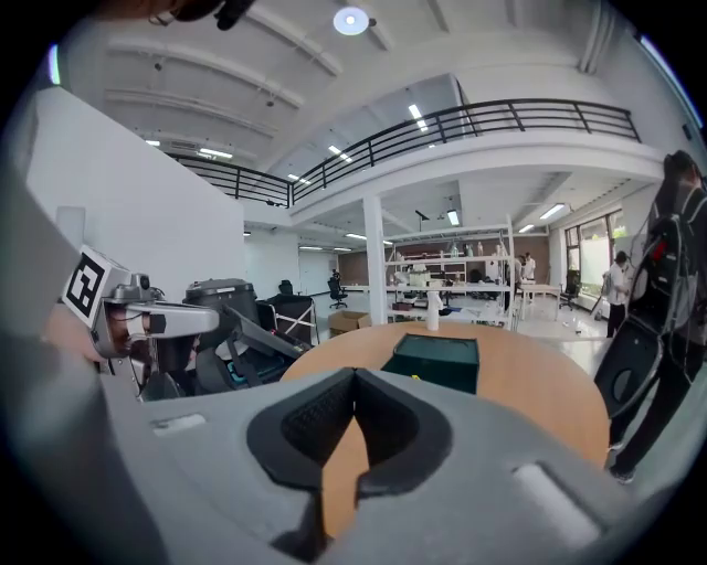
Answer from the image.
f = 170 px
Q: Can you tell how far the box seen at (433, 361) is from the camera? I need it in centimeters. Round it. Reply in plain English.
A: 40 centimetres from the camera.
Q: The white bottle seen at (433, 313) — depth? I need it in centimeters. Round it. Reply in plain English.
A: I'd say 75 centimetres.
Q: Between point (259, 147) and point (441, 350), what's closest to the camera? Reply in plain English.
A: Point (441, 350) is closer to the camera.
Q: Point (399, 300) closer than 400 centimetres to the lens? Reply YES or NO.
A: YES.
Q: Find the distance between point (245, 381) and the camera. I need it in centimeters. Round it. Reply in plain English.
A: 53 centimetres.
